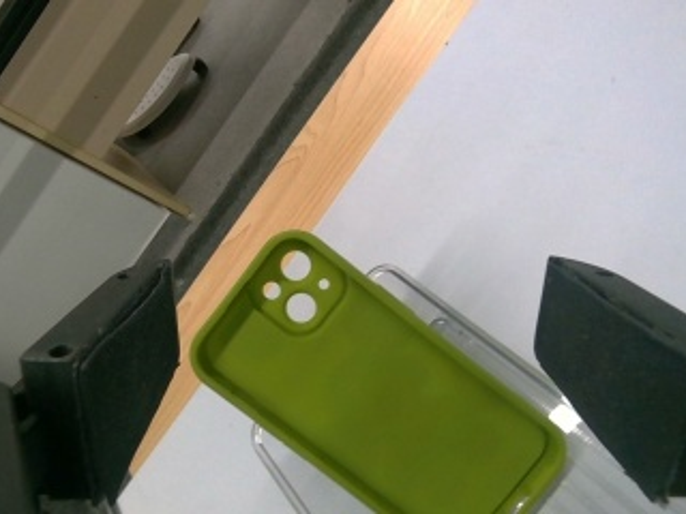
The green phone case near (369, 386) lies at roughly 197 millimetres from the camera.
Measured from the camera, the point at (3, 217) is 1071 millimetres away.
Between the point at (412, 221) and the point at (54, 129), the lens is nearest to the point at (412, 221).
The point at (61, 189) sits 1131 millimetres from the camera.
